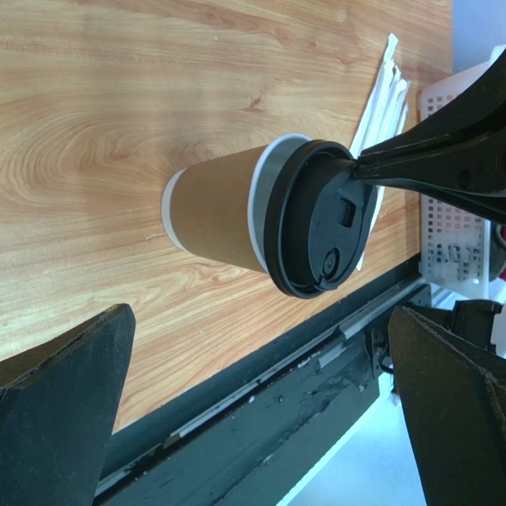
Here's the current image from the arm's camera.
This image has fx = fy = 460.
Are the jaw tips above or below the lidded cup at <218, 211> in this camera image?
The jaw tips appear below the lidded cup at <218, 211> in the camera image.

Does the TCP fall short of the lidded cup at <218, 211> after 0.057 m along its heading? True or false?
true

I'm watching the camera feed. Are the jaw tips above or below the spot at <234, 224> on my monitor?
The jaw tips appear below the spot at <234, 224> in the camera image.

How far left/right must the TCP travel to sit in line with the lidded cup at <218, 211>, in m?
The lateral offset of the lidded cup at <218, 211> from the gripper fingertips is 0.025 m to the left.

